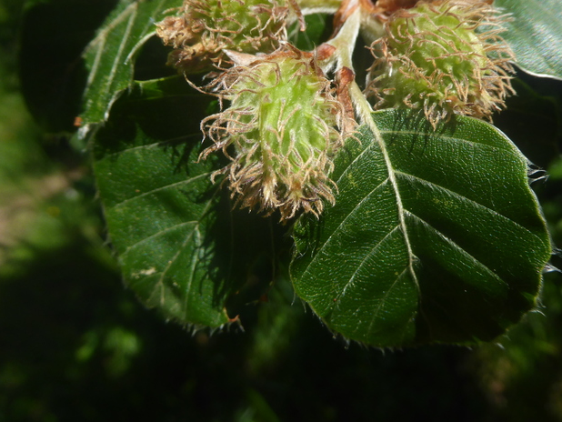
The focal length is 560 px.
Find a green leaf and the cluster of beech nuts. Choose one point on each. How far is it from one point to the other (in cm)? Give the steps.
Green leaf: at (425, 236), depth ~ 8.5 cm
Cluster of beech nuts: at (317, 83), depth ~ 8.0 cm
Offset in the image plane ~ 2.8 cm
Depth offset = 8.5 - 8.0 = 0.5 cm
Total distance = sqrt(offset in the image plane**2 + depth offset**2) = sqrt(2.8**2 + 0.5**2) = 2.8 cm
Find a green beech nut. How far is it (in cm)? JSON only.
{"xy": [276, 133], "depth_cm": 7.7}
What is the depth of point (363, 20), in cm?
9.2
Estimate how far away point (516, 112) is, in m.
0.108
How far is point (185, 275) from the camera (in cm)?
10.1
